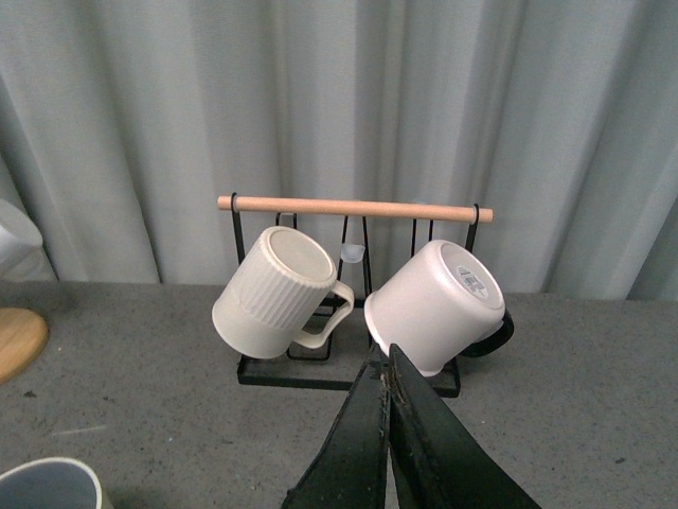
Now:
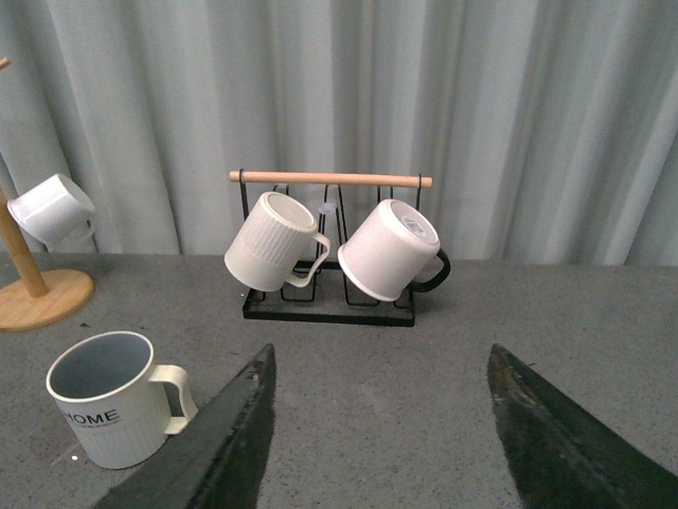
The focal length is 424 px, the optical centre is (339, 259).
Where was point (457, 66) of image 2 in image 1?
[516, 53]
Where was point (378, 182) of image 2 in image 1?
[418, 215]
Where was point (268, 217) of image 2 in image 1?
[272, 270]
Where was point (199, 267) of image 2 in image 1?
[183, 303]
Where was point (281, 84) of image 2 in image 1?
[285, 74]
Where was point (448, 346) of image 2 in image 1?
[507, 429]
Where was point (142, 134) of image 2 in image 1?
[104, 138]
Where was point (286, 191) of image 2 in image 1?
[293, 221]
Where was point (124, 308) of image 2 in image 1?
[84, 365]
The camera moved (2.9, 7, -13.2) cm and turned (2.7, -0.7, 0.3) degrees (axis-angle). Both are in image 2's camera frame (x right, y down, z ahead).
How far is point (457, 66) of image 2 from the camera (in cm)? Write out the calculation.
Same point in image 1: (516, 53)
Lens distortion: small
Without the rotation = (516, 53) rotated by (-2.7, 0.7, -0.3) degrees = (517, 75)
Parallax in x = 517 - 457 = 60 px
Pixels from centre = 517 - 339 = 178 px
Depth = (focal length · move right - pixels from centre · move ahead) / parallax = (424 · 2.9 - 178 · (-13.2)) / 60 = (1229.6 - (-2349.6)) / 60 = 3579.2 / 60 = 59.7 cm
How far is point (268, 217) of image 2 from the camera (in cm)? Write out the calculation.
Same point in image 1: (272, 270)
Lens distortion: small
Without the rotation = (272, 270) rotated by (-2.7, 0.7, -0.3) degrees = (277, 290)
Parallax in y = 290 - 217 = 73 px
Pixels from centre = 290 - 259 = 31 px
Depth = (focal length · move down - pixels from centre · move ahead) / parallax = (424 · 7 - 31 · (-13.2)) / 73 = (2968 - (-409.2)) / 73 = 3377.2 / 73 = 46.3 cm
